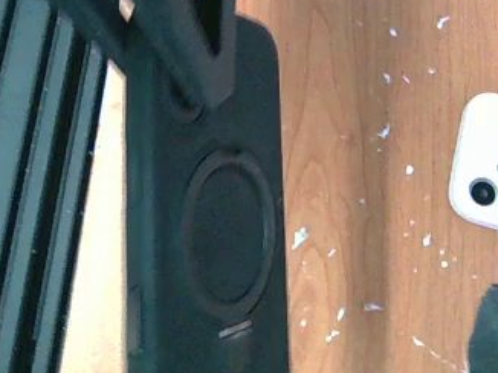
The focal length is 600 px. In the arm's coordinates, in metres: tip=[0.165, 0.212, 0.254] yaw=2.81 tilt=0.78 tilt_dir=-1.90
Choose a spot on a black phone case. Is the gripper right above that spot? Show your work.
Black phone case: pixel (206, 257)
Where the gripper would land: (230, 293)
Offset right in the picture ≈ -0.007 m
Offset up in the picture ≈ 0.010 m
Picture right, in the arm's axes = (cos(yaw), sin(yaw)) = (cos(2.81), sin(2.81)) = (-0.946, 0.326)
Picture up, in the arm's axes = (-sin(yaw), cos(yaw)) = (-0.326, -0.946)
Move = offset right × picture right + offset up × picture up = -0.007 × (-0.946, 0.326) + 0.010 × (-0.326, -0.946) = (0.003, -0.012) m
Target = tip + move = (0.165, 0.212) + (0.003, -0.012) = (0.168, 0.200) m
Distance to move = √(0.003² + (-0.012)²) = 0.012 m
Lined up (within 0.02 m)? 0.012 < 0.02, so yes
